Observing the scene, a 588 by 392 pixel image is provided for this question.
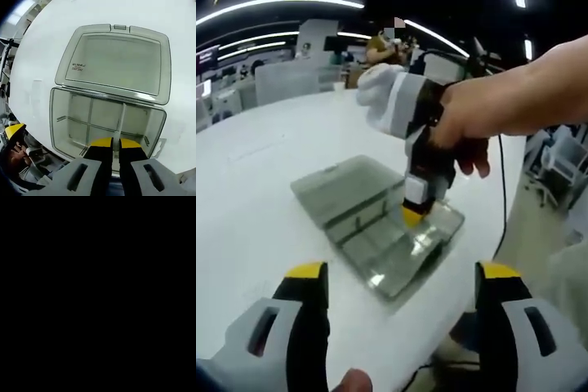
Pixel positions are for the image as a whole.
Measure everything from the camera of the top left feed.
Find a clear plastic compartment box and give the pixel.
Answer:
[57,122]

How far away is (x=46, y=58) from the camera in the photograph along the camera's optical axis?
0.616 ft

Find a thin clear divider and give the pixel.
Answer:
(121, 118)

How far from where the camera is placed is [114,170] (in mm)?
100

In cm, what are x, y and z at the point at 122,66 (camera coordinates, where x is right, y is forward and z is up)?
(3.4, 11.3, 4.5)

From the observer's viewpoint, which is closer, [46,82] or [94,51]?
[94,51]

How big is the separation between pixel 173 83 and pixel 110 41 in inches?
5.14

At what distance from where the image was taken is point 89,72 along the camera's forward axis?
12.3cm

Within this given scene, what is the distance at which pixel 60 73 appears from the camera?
125 mm

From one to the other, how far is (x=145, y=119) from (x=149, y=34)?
14.5cm

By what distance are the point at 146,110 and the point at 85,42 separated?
0.514 ft

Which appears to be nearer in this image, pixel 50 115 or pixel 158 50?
pixel 158 50

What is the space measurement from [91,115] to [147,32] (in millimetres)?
173

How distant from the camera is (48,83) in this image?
0.18 metres

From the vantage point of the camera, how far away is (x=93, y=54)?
124mm

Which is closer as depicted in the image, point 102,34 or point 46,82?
point 102,34

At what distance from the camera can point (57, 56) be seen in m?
0.17

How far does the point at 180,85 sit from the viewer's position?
0.10 meters

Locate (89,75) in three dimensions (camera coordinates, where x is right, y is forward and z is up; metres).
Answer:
(-0.013, 0.122, 0.032)
